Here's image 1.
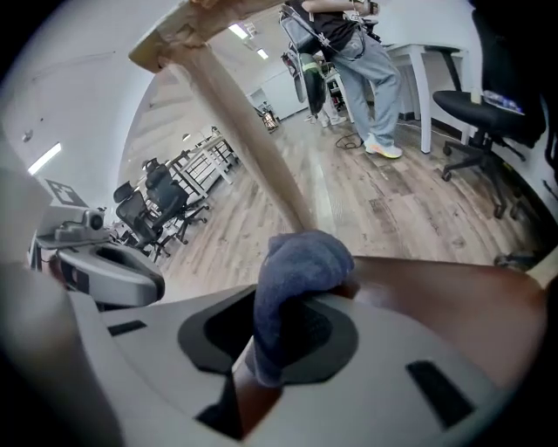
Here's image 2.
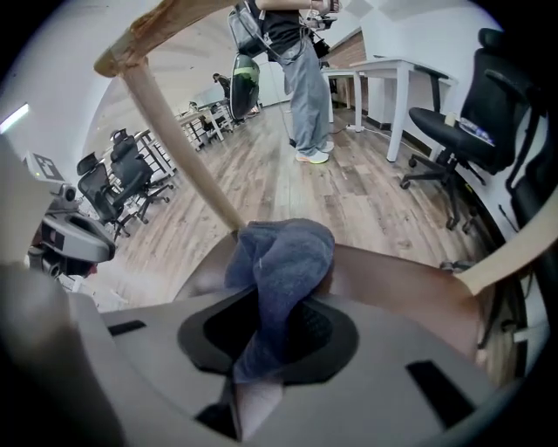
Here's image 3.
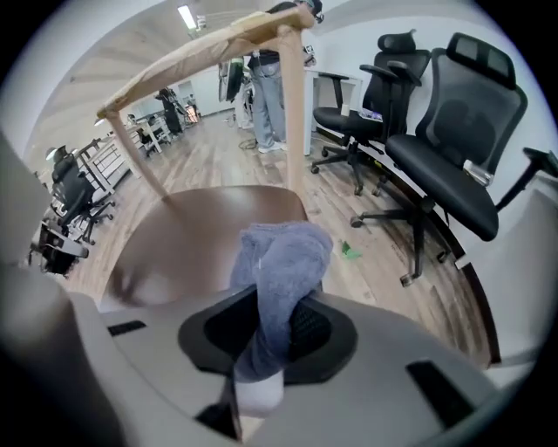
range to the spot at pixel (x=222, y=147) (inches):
62
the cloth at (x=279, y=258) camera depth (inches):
4
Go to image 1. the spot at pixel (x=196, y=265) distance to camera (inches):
44
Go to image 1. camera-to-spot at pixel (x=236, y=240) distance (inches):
41
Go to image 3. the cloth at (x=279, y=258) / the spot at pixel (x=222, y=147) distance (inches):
77
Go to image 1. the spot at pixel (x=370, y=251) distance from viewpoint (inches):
19
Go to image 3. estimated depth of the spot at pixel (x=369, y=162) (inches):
41
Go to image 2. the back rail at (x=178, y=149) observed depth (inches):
4
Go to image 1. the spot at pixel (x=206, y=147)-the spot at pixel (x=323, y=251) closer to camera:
spot at pixel (x=323, y=251)
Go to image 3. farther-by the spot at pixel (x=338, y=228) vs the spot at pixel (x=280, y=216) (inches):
18
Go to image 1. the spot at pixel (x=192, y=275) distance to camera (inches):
41
